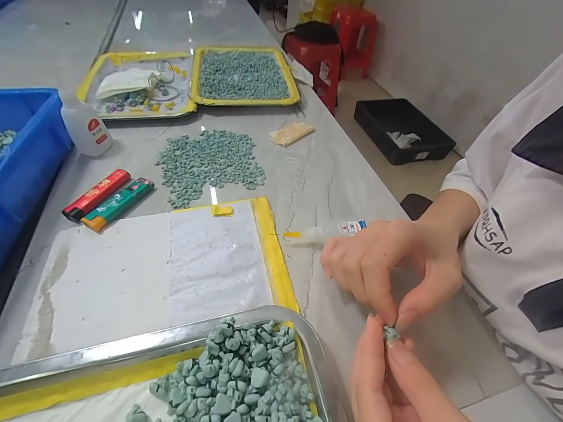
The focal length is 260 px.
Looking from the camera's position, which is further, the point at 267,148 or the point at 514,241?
the point at 267,148

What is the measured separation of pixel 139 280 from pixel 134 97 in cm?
35.8

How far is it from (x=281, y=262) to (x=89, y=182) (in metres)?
0.27

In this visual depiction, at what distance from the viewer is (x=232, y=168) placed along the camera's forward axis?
0.35 metres

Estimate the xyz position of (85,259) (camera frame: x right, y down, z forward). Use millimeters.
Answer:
(-188, 47, 248)

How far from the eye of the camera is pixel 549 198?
0.630 ft

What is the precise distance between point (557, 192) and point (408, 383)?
175 mm

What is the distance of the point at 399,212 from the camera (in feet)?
1.05

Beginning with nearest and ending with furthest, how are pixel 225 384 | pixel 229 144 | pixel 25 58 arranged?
pixel 225 384 < pixel 229 144 < pixel 25 58

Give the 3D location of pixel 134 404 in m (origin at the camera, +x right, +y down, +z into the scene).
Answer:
(-0.102, 0.135, 0.179)

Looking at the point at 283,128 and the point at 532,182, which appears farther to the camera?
the point at 283,128

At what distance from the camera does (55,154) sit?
320 mm

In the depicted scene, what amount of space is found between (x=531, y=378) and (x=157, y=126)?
50.2 centimetres

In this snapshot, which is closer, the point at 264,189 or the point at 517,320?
the point at 517,320

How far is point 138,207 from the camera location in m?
0.29

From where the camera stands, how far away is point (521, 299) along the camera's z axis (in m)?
0.20

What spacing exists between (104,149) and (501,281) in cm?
47.0

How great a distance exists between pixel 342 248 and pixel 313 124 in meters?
0.29

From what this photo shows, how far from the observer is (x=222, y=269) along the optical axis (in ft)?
0.81

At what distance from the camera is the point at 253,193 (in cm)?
32.4

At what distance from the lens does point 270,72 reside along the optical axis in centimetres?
54.8

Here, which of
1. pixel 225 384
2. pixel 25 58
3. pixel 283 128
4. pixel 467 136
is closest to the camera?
pixel 225 384

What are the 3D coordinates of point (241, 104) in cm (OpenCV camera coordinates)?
(-6.7, -18.0, 43.5)
